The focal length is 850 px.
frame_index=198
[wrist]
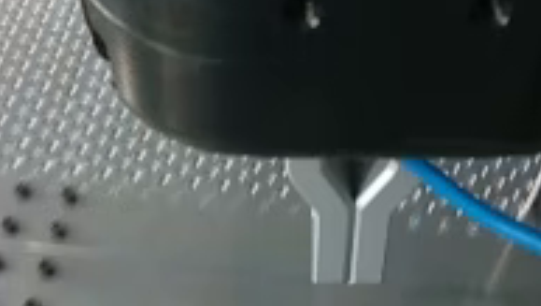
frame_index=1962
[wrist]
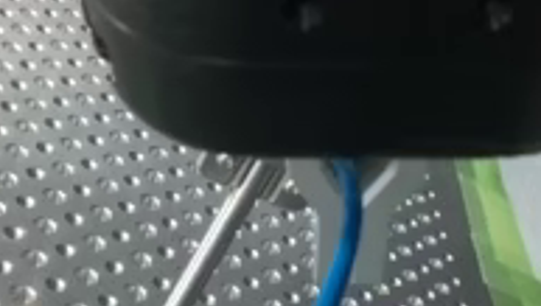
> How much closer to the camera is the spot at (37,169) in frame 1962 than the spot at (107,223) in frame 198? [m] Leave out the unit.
0.181
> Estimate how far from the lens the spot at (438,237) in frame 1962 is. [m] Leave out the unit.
0.478
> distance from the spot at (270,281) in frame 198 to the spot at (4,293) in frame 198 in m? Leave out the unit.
0.158
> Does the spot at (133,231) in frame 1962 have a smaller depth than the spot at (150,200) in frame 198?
Yes
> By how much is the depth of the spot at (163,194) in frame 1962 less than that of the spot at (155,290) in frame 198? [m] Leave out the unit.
0.120
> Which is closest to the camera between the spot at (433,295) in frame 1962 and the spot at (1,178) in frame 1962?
spot at (1,178) in frame 1962
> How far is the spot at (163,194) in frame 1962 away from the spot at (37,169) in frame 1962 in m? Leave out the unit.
0.057
